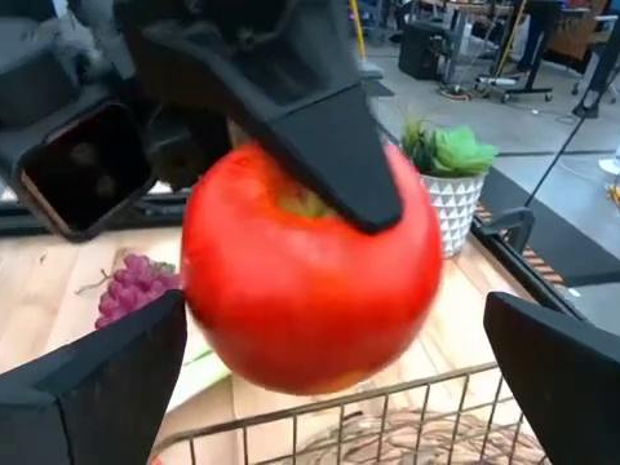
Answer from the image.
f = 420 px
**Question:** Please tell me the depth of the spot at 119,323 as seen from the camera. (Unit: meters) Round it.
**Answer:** That's 0.08m.

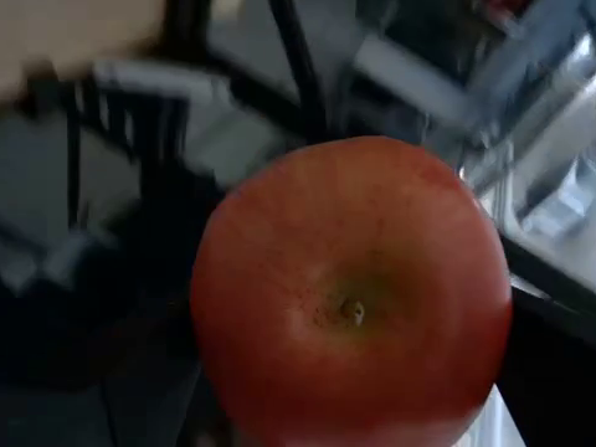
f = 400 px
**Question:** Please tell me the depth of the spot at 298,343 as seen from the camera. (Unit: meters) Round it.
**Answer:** That's 0.08m.

